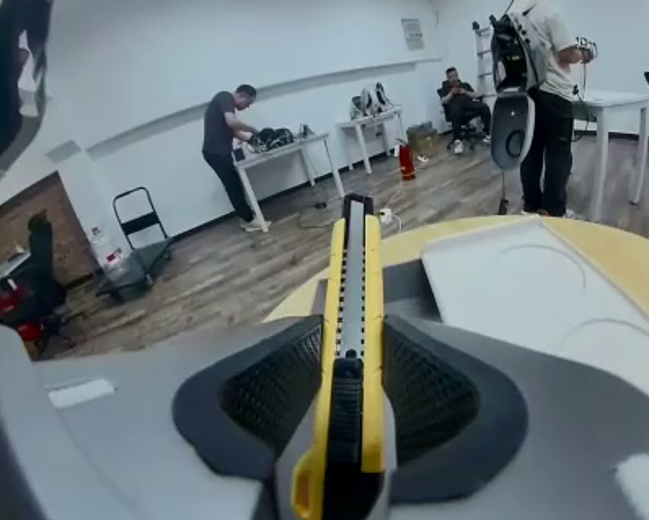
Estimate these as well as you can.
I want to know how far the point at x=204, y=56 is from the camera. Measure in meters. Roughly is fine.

Around 1.90 m

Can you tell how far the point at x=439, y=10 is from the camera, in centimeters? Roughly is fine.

Around 217 cm

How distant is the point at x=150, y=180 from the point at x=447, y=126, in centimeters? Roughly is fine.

Around 430 cm

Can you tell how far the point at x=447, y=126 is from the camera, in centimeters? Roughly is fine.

Around 330 cm

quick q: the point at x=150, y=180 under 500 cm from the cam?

Yes

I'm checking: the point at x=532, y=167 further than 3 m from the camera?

No

